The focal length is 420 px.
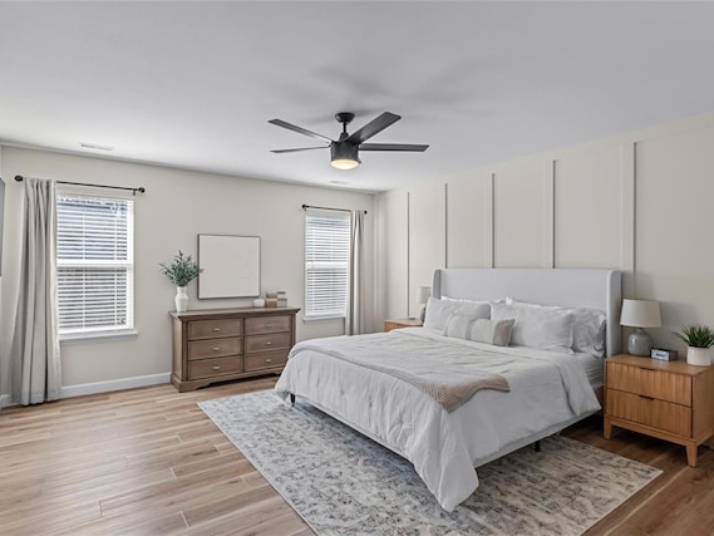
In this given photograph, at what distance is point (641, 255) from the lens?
3.74 meters

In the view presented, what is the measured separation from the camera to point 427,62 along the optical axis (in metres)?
2.50

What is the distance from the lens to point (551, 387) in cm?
315

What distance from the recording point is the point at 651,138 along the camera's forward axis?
366 centimetres

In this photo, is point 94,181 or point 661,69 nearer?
point 661,69

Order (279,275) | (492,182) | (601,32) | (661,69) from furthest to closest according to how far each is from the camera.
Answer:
(279,275), (492,182), (661,69), (601,32)

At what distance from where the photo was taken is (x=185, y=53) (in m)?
2.42

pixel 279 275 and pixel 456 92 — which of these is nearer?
pixel 456 92

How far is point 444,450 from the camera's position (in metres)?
2.46

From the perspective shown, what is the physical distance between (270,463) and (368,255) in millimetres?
4245

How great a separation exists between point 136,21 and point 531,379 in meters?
3.25

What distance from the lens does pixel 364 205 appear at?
6.86 meters

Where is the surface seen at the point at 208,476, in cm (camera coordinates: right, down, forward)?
(-101, 143, 289)

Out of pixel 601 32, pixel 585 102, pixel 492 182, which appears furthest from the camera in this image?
pixel 492 182

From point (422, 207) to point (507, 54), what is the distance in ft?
12.0

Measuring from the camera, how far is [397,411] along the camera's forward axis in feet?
9.26

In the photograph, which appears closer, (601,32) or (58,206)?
(601,32)

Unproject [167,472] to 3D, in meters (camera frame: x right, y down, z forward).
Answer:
(-1.32, 1.42, 2.93)

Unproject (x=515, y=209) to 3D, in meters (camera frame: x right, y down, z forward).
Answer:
(1.80, -0.67, 4.79)

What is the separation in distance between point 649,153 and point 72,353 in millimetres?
6074

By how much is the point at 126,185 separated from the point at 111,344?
185cm

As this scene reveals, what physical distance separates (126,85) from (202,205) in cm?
264

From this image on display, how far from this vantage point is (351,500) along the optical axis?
8.47ft
